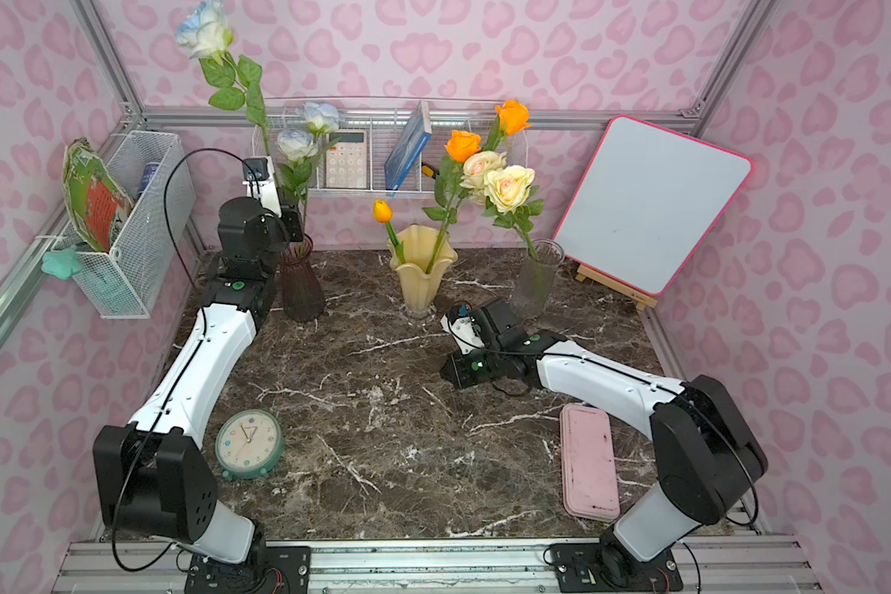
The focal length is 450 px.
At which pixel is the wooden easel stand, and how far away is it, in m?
(641, 301), 1.080 m
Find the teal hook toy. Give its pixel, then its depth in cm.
(63, 263), 63.7 cm
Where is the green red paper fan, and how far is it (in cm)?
(97, 203), 76.9 cm
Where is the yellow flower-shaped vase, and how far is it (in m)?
(418, 284), 0.940 m
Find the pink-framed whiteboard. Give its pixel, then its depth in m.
(640, 209), 0.926 m
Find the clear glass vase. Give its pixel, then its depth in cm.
(543, 256), 100.4 cm
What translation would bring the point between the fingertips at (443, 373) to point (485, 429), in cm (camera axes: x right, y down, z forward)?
8.7, 11.6, 1.5
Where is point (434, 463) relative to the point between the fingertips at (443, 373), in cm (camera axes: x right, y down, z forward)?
-1.9, 16.7, -2.8
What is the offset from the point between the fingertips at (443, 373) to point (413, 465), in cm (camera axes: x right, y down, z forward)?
-6.0, 17.1, -2.9
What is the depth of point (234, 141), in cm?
103.2
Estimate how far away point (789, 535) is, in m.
0.787
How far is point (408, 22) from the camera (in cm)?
85.3
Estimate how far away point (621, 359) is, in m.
1.009
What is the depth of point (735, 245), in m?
0.913
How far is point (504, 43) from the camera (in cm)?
87.9
